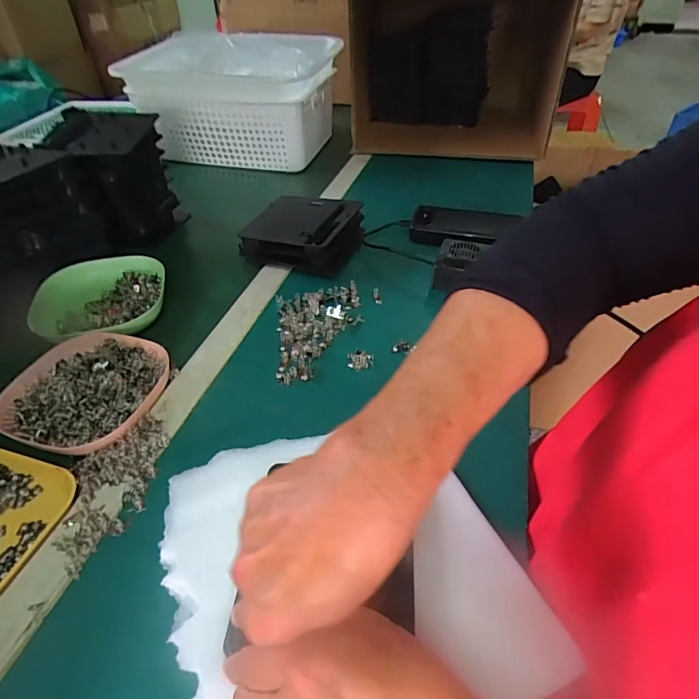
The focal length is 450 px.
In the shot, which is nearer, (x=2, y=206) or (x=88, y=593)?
(x=88, y=593)

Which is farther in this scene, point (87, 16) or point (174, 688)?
point (87, 16)

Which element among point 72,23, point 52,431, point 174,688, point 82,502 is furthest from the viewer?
point 72,23

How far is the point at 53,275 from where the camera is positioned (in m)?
0.529

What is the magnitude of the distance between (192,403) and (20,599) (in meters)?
0.184

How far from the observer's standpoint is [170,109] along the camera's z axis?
0.775 meters

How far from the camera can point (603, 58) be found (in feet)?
6.857

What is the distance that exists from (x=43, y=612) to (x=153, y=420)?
0.509ft

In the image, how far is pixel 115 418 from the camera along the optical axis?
1.298 feet

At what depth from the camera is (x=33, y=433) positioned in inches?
15.09

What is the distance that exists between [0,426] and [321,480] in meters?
0.344

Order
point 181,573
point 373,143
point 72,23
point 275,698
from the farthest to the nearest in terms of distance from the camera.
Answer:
point 72,23 → point 373,143 → point 181,573 → point 275,698

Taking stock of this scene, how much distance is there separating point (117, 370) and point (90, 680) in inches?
10.07

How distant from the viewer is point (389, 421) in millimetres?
215

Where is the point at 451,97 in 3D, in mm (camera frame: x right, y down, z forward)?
(235, -581, 1039)

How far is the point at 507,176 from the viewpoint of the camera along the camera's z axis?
0.846 meters

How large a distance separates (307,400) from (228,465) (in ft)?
0.317

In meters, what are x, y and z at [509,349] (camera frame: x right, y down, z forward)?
(0.084, 0.000, 0.235)

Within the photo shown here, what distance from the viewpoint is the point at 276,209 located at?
23.65 inches

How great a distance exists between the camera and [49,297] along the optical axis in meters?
0.508

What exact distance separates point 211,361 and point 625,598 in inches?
15.11

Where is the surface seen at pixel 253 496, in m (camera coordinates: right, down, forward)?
(-0.051, 0.078, 0.238)

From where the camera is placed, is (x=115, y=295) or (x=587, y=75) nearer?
(x=115, y=295)
